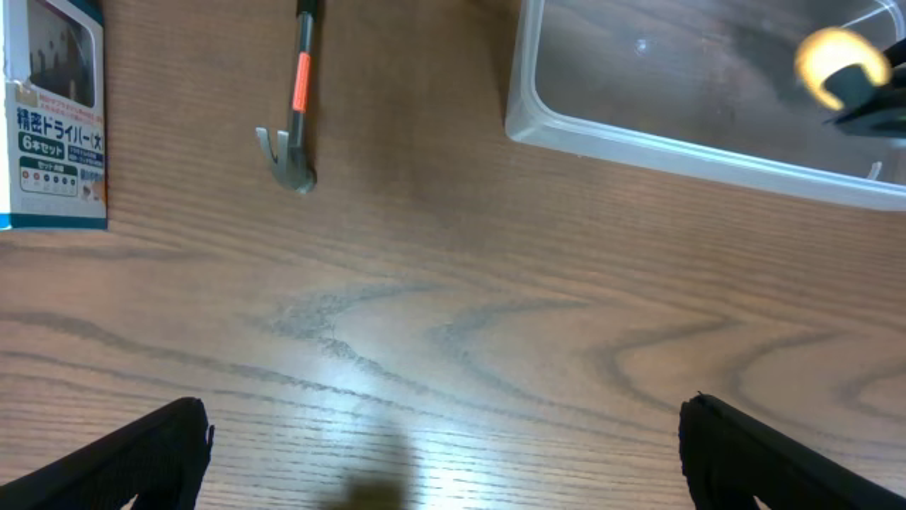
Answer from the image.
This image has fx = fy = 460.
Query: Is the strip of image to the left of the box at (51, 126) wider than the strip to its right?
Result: no
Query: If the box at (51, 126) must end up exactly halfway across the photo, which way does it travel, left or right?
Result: right
